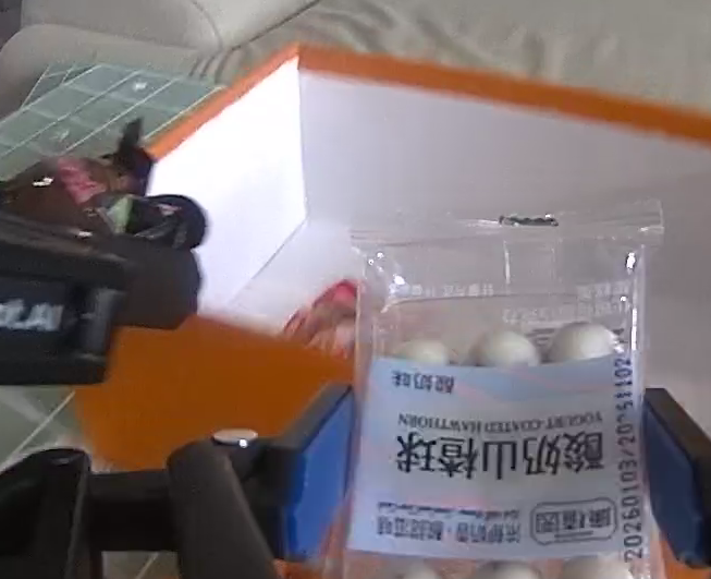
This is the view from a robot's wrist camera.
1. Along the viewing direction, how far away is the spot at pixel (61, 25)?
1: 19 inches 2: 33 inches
2
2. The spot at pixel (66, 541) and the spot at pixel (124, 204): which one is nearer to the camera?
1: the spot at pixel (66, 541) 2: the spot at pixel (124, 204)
1
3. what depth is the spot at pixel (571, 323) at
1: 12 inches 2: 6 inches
2
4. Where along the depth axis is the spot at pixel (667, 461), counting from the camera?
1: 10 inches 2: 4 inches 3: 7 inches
2
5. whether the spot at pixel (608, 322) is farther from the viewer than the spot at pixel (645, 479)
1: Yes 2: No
1
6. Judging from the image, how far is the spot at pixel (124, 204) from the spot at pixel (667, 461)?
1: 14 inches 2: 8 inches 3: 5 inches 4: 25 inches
3
